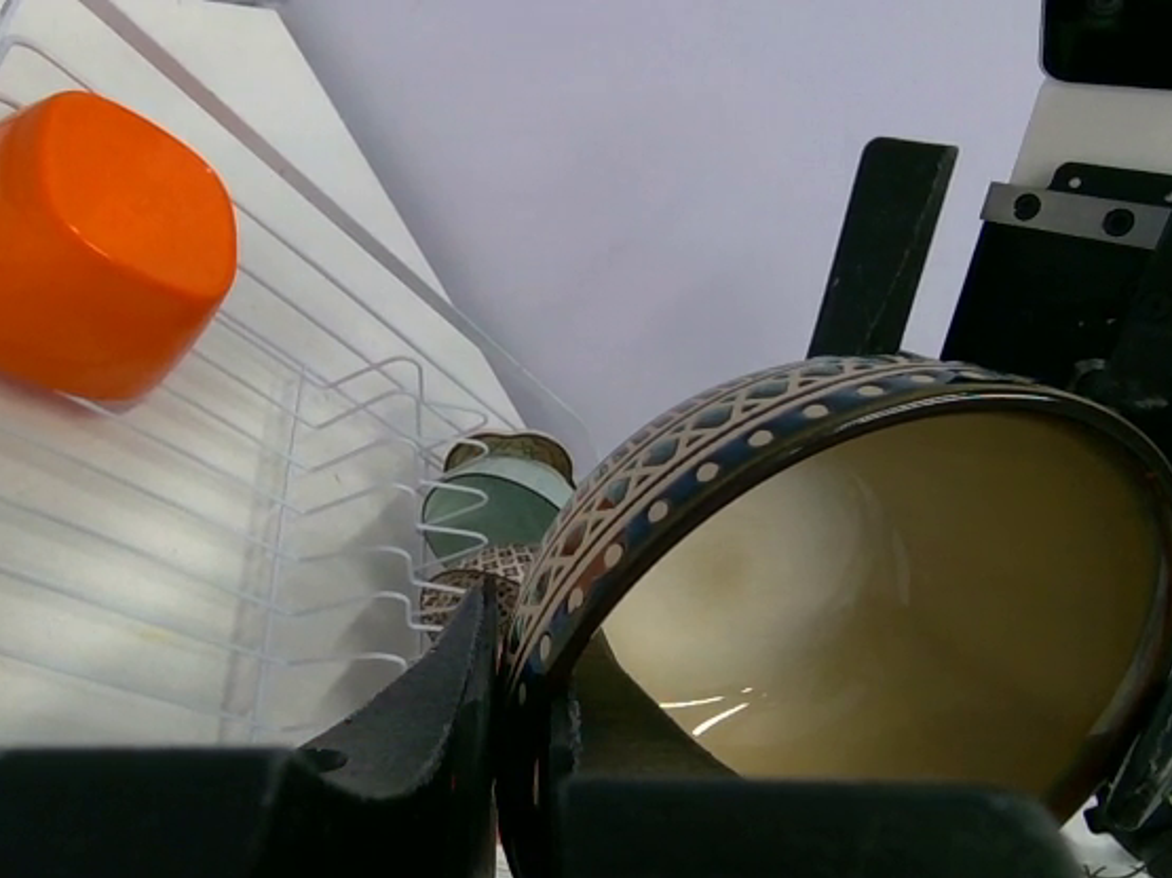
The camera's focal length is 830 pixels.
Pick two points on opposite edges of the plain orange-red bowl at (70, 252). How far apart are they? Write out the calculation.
Real size: about 12.0 cm
Edges: (5, 372), (148, 123)
Size in the image = sqrt((148 - 5)^2 + (372 - 123)^2) = 287 px
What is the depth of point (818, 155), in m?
0.645
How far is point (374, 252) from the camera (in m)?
0.453
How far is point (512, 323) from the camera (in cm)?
77.2
